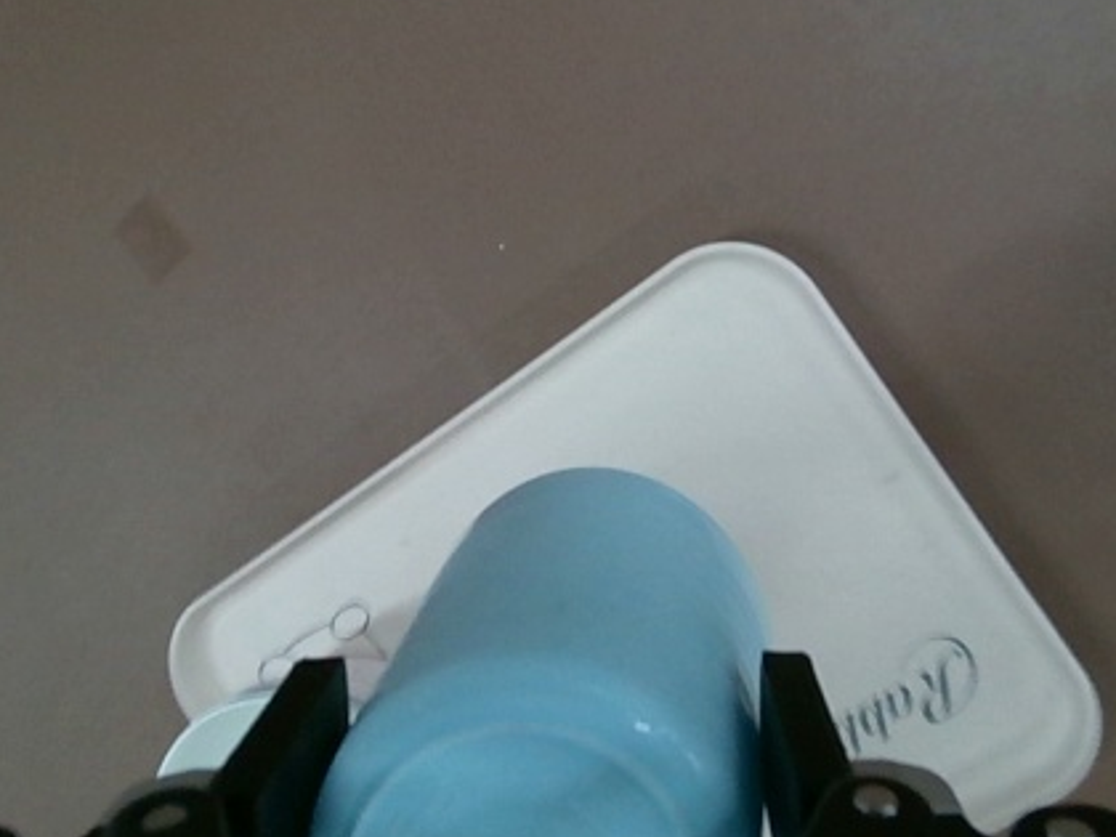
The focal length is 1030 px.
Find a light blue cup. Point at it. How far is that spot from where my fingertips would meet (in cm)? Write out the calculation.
Where the fingertips would meet: pixel (554, 698), depth ≈ 16.4 cm
Light blue cup: pixel (548, 761), depth ≈ 12.4 cm
Forward = object depth − fingertip depth = 12.4 − 16.4 = -4.0 cm
Right of the fingertips ≈ 0.2 cm
Down from the fingertips ≈ -0.8 cm
Distance = √(forward² + right² + down²) = √((-4.0)² + 0.2² + (-0.8)²) = 4.1 cm
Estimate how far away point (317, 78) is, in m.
0.380
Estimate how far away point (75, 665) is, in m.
0.434
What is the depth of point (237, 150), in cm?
39.0
